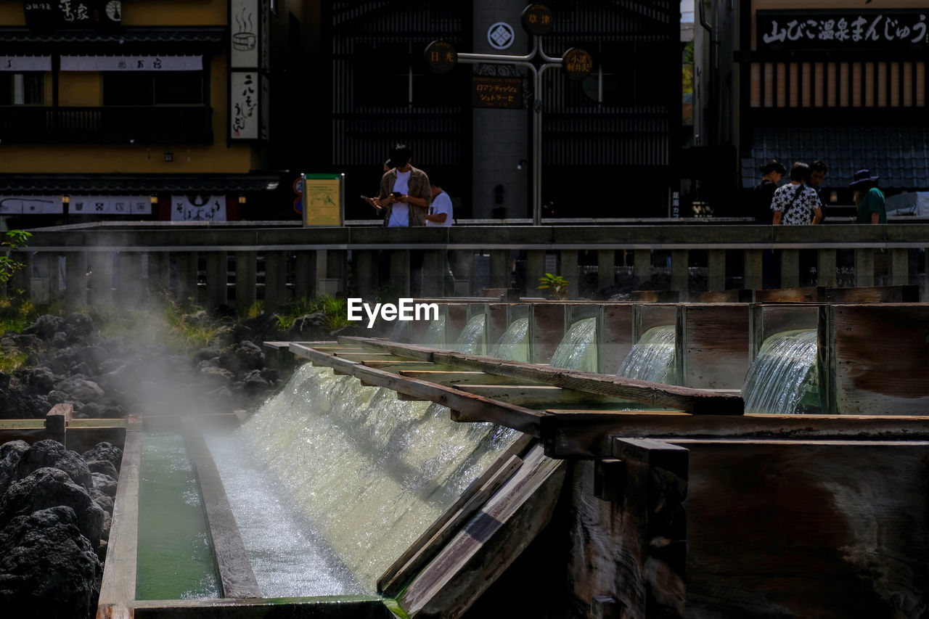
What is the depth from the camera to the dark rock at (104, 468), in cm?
922.7
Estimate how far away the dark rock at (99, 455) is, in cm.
980.5
